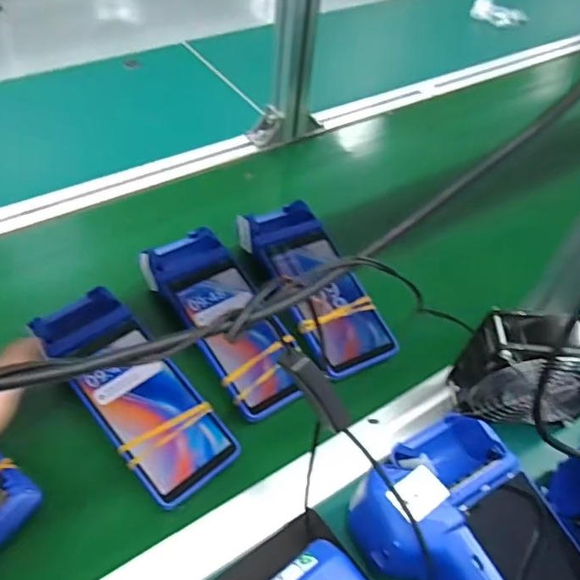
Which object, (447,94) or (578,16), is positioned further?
(578,16)

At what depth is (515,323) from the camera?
16.59 inches

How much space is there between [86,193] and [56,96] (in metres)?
0.264

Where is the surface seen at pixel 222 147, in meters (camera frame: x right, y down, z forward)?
(-0.095, -0.198, 0.749)

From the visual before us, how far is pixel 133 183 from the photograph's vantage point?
68.2 cm

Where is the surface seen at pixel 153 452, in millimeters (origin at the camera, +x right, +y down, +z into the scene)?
(-112, 134, 411)

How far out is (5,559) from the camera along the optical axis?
0.368m

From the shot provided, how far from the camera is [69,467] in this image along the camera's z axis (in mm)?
412

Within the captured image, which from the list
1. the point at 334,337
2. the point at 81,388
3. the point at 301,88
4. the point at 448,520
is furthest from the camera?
the point at 301,88

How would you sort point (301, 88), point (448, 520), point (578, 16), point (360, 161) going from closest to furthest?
point (448, 520) < point (301, 88) < point (360, 161) < point (578, 16)

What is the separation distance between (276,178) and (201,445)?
469 millimetres

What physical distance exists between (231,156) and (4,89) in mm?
358

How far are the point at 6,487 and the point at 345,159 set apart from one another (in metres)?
0.635

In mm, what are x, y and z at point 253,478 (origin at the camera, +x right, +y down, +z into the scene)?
(-32, 164, 433)

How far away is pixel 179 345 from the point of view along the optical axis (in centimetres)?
23.7

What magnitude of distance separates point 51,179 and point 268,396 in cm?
62.0

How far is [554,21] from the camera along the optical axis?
1.217 meters

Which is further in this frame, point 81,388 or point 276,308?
point 81,388

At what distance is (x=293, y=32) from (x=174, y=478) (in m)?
0.529

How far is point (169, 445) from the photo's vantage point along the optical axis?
0.417 metres

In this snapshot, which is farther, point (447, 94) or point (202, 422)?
point (447, 94)

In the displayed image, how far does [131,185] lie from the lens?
680 mm

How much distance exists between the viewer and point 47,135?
2.761 ft
